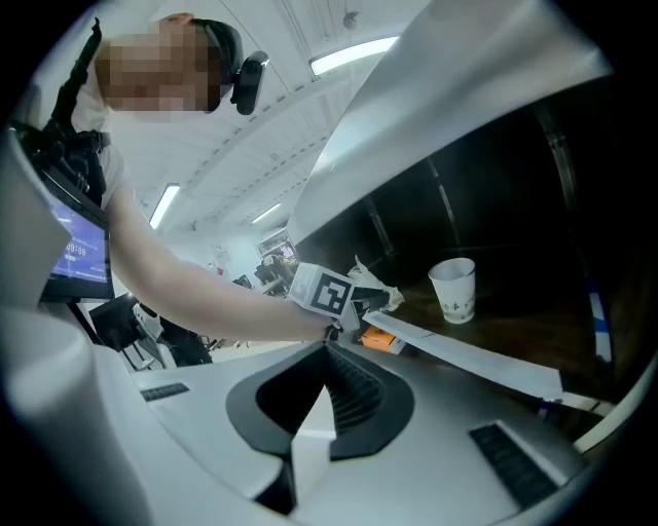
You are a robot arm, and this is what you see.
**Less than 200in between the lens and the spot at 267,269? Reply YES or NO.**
YES

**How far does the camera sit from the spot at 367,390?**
67mm

